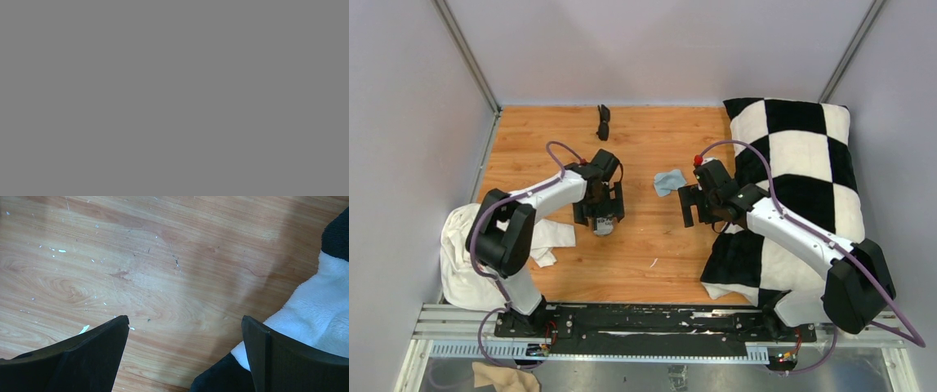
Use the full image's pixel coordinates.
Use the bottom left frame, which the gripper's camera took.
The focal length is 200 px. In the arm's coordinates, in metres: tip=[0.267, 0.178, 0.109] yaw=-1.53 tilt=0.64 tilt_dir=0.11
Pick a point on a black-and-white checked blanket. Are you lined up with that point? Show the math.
Black-and-white checked blanket: pixel (348, 301)
Spot straight below the gripper: (191, 294)
Gap right in the picture ≈ 0.121 m
Gap up in the picture ≈ 0.015 m (as if seen from straight overhead; perspective puts the point's pixel below the landing spot)
Picture right, in the arm's axes = (cos(yaw), sin(yaw)) = (cos(-1.53), sin(-1.53)) = (0.041, -0.999)
Picture up, in the arm's axes = (-sin(yaw), cos(yaw)) = (0.999, 0.041)
Move = gap right * picture right + gap up * picture up = 0.121 * (0.041, -0.999) + 0.015 * (0.999, 0.041) = (0.020, -0.120) m
Target = tip + move = (0.267, 0.178) + (0.020, -0.120) = (0.287, 0.058) m
Distance to move = sqrt(0.020^2 + (-0.120)^2) = 0.122 m
Lined up (within 0.02 m)? 0.122 >= 0.02, so no
